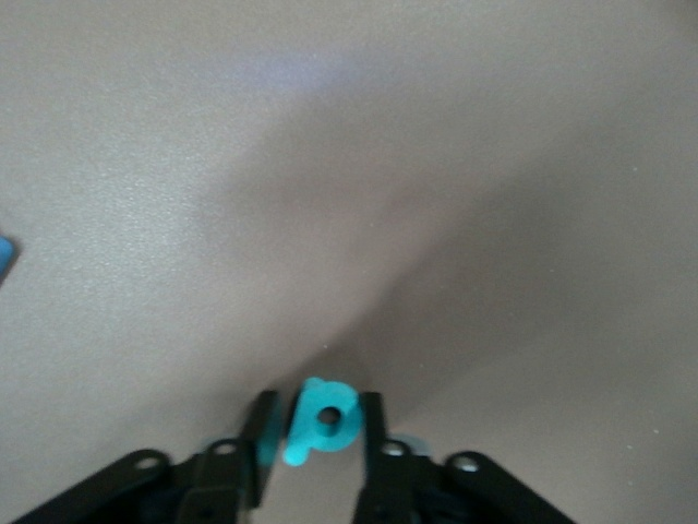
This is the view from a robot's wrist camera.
If I'm looking through this camera, how far away is the desk at x=350, y=164? -> around 0.146 metres
I'd like the distance from the camera to the spot at x=360, y=418. -> around 0.155 metres
Camera-to-spot at x=356, y=284 range? -> around 0.153 metres
What's the distance to the spot at x=347, y=450 from the camera position? -> around 0.164 metres
How long would a straight line from the spot at x=360, y=418 to the desk at x=350, y=164 be? -> around 0.092 metres
Can you estimate how far the spot at x=507, y=168 is from the spot at x=154, y=384? -> around 0.150 metres
